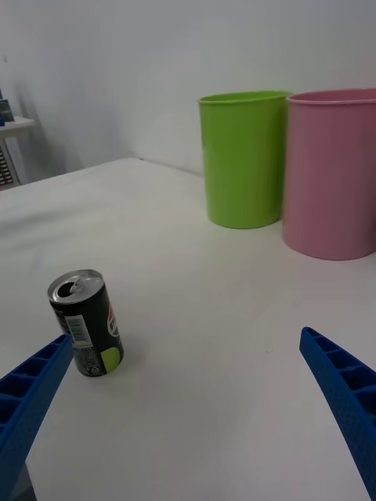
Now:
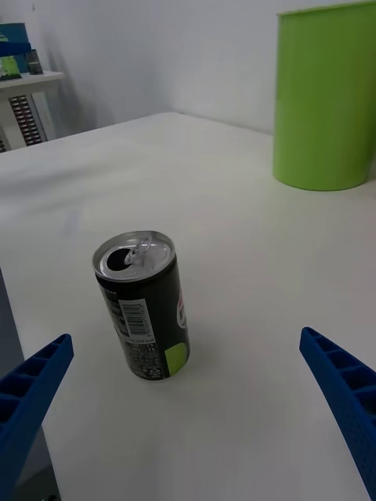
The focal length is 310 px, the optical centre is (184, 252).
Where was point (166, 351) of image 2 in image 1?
[102, 353]
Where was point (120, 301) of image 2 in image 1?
[65, 317]
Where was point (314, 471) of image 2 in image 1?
[196, 424]
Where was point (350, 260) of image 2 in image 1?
[251, 283]
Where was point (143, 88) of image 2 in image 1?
[107, 136]
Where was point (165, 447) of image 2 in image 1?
[100, 419]
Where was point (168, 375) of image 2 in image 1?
[105, 372]
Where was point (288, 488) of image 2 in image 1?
[178, 434]
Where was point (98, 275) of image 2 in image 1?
[51, 301]
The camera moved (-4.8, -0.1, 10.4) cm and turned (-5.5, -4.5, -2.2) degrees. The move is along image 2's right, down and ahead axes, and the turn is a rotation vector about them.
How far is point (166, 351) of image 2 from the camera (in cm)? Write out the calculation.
In image 1: (102, 353)
Lens distortion: small
Corrected for the turn = (102, 353) rotated by (5.5, 4.5, 2.2) degrees = (126, 317)
Shift in x = 126 − 166 = -40 px
Pixels from centre = 126 − 184 = -58 px
Depth = (focal length × move right − pixels from centre × move ahead) ÷ shift = (310 × (-4.8) − (-58) × 10.4) ÷ (-40) = (-1488 − (-603.2)) ÷ (-40) = -884.8 ÷ (-40) = 22.1 cm
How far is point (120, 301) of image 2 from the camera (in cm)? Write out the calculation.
In image 1: (65, 317)
Lens distortion: small
Corrected for the turn = (65, 317) rotated by (5.5, 4.5, 2.2) degrees = (92, 281)
Shift in x = 92 − 120 = -28 px
Pixels from centre = 92 − 184 = -92 px
Depth = (focal length × move right − pixels from centre × move ahead) ÷ shift = (310 × (-4.8) − (-92) × 10.4) ÷ (-28) = (-1488 − (-956.8)) ÷ (-28) = -531.2 ÷ (-28) = 19.0 cm
